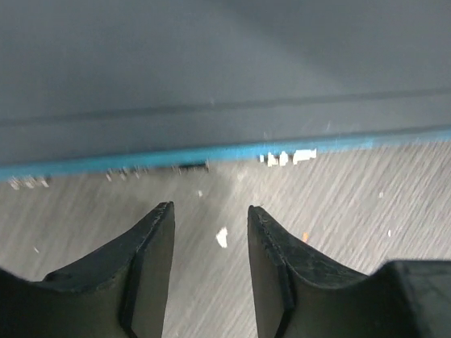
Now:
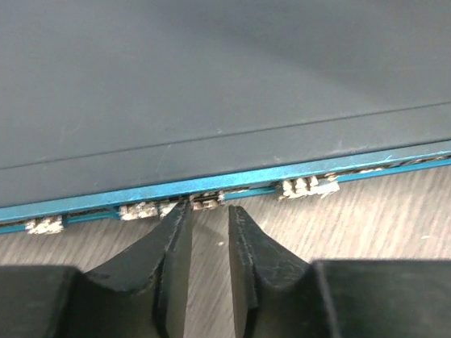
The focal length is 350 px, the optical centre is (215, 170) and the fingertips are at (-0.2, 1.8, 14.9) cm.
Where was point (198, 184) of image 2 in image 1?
[187, 156]
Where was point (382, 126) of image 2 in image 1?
[373, 111]
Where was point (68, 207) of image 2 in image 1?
[53, 171]
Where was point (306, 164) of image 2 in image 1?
[292, 144]
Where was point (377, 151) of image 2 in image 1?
[363, 135]
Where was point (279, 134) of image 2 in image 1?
[270, 111]
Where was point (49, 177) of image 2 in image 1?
[29, 139]
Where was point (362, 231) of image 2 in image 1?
[329, 187]
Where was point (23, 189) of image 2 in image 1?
[2, 150]
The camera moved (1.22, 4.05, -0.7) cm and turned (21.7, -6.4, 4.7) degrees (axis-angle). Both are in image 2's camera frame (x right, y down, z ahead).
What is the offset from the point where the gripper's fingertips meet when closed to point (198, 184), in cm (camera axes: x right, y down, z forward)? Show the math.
In image 1: (187, 156)
Lens distortion: small
Without the rotation = (187, 156) rotated by (-21.7, 6.4, -4.7) degrees = (231, 294)
Disparity in y = 294 − 184 = 110 px
Pixels from centre = 294 − 170 = 124 px
Depth = (focal length × move down − pixels from centre × move ahead) ÷ disparity = (350 × 4.05 − 124 × (-0.7)) ÷ 110 = (1417.5 − (-86.8)) ÷ 110 = 1504.3 ÷ 110 = 13.7 cm
Right of the camera = (x − centre x) × depth ÷ focal length = (198 − 215) × 13.7 ÷ 350 = -0.7 cm
Down from the camera = (y − centre y) × depth ÷ focal length = (184 − 170) × 13.7 ÷ 350 = 0.5 cm
Offset = (right, down, depth) − fingertips = (-0.7, 0.5, 13.7) − (-0.2, 1.8, 14.9) = (-0.5, -1.3, -1.2) cm
Is that point where the fingertips would close? maybe
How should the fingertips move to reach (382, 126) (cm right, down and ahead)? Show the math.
In image 1: (373, 111)
Lens distortion: small
Without the rotation = (373, 111) rotated by (-21.7, 6.4, -4.7) degrees = (423, 230)
Disparity in y = 230 − 126 = 104 px
Pixels from centre = 230 − 170 = 60 px
Depth = (focal length × move down − pixels from centre × move ahead) ÷ disparity = (350 × 4.05 − 60 × (-0.7)) ÷ 104 = (1417.5 − (-42)) ÷ 104 = 1459.5 ÷ 104 = 14.0 cm
Right of the camera = (x − centre x) × depth ÷ focal length = (382 − 215) × 14.0 ÷ 350 = 6.7 cm
Down from the camera = (y − centre y) × depth ÷ focal length = (126 − 170) × 14.0 ÷ 350 = -1.8 cm
Offset = (right, down, depth) − fingertips = (6.7, -1.8, 14.0) − (-0.2, 1.8, 14.9) = (6.9, -3.6, -0.9) cm
Is that point where the fingertips would close? no
